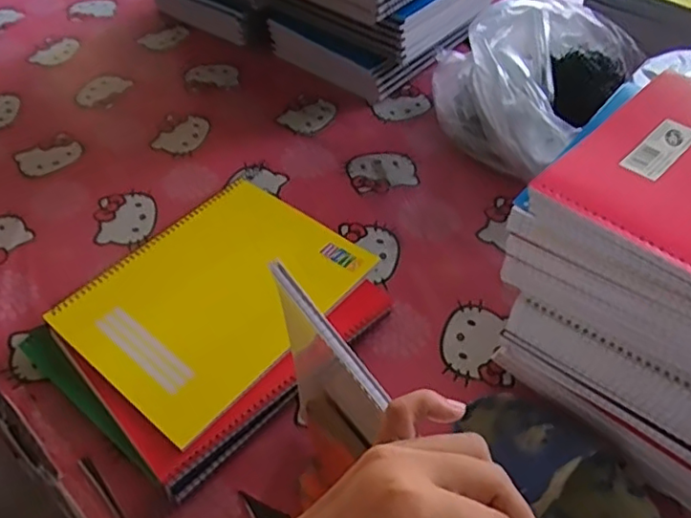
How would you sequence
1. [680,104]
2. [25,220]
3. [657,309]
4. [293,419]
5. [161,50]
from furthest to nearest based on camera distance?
[161,50], [25,220], [293,419], [680,104], [657,309]

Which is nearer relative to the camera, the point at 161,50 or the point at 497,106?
the point at 497,106

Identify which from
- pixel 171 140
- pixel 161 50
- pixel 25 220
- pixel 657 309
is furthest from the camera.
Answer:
pixel 161 50

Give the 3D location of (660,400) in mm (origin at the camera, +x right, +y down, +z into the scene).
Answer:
(217, 98, 410)

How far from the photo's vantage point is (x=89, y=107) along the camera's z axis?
2.698ft

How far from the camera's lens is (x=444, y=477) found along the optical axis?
23.9 cm

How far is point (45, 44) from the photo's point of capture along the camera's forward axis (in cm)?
96.9

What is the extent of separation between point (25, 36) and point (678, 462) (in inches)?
42.33

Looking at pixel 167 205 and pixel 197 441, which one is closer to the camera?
pixel 197 441

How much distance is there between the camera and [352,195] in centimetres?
69.2

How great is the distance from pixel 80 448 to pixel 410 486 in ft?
1.230

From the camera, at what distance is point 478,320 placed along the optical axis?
57.0cm

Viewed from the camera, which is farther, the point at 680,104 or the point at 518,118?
the point at 518,118

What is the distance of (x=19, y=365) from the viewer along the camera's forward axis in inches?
21.71

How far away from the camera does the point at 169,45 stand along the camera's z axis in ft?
3.068

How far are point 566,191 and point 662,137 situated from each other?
10.1cm

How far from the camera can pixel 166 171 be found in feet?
2.398

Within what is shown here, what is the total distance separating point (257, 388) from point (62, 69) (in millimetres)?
665

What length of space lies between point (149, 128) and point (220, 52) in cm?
20.0

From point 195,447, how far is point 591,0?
0.784m

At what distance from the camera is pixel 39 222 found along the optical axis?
2.232ft

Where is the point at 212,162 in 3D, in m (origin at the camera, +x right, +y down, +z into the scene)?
(-0.165, -0.119, 0.742)

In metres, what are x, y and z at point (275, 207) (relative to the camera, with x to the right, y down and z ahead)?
(-0.075, -0.055, 0.642)
